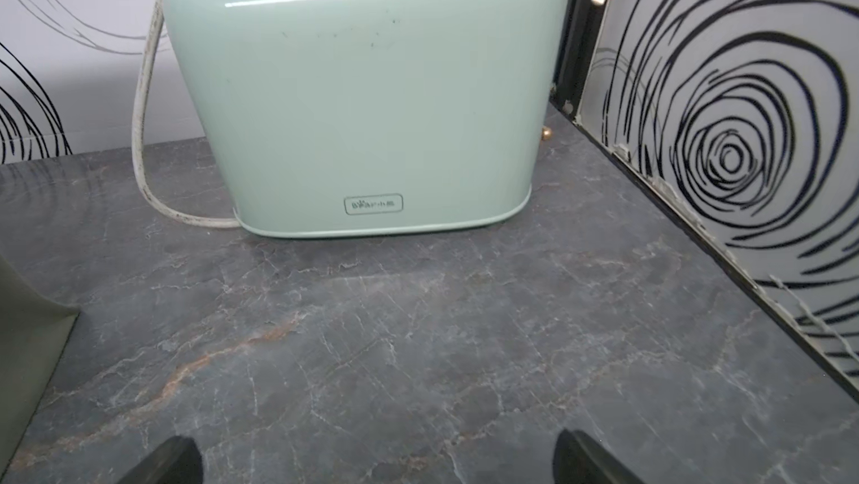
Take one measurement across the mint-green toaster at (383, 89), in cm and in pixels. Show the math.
True size ≈ 20.5 cm
Edge pixels: (197, 110), (552, 72)
Size in the image = √((552 - 197)² + (110 - 72)²) = 357 px
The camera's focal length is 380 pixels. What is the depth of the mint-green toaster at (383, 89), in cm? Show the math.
Distance from the camera = focal length · true size / size in the image = 380 · 20.5 / 357 = 21.8 cm
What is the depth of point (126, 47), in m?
0.419
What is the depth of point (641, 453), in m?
0.172
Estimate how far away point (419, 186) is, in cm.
24.3
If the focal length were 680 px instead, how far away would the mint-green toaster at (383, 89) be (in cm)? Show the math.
Distance from the camera = focal length · true size / size in the image = 680 · 20.5 / 357 = 39.0 cm
